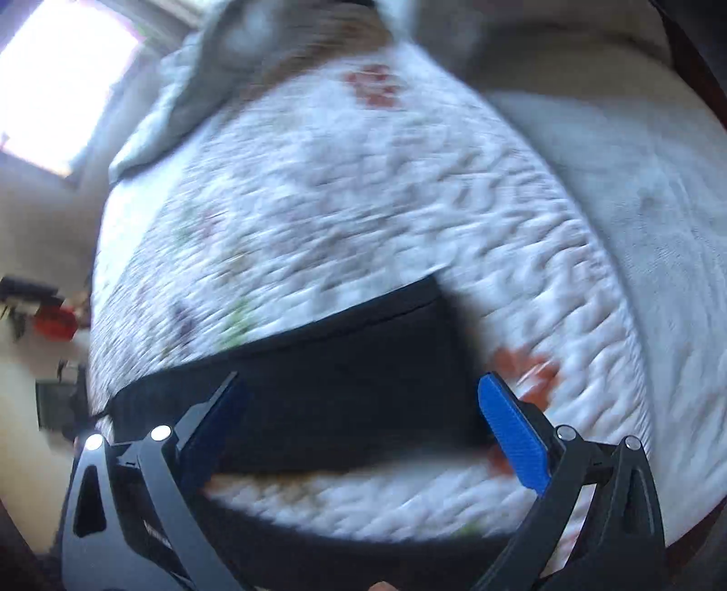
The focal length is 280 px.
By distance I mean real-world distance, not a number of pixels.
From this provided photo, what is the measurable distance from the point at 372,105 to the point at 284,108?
16.4 cm

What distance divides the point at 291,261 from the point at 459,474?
226mm

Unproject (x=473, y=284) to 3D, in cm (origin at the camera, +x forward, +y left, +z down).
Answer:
(17.4, -7.1, -0.9)

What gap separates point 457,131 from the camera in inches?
7.65

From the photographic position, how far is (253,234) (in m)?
0.291

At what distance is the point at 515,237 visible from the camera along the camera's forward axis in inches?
6.46

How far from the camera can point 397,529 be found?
163 mm

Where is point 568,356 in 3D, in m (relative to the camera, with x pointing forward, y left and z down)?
(0.132, -0.122, 0.035)

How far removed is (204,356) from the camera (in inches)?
11.67

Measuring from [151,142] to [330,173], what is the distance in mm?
932

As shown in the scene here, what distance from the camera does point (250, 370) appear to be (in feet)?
0.806

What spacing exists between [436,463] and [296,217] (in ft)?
0.804

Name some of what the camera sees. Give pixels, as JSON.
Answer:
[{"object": "bright window", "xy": [59, 77]}]

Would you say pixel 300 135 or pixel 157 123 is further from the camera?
pixel 157 123

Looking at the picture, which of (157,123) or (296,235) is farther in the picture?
(157,123)

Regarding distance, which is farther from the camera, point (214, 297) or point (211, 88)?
point (211, 88)

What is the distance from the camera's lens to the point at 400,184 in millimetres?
215

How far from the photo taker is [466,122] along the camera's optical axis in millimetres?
191
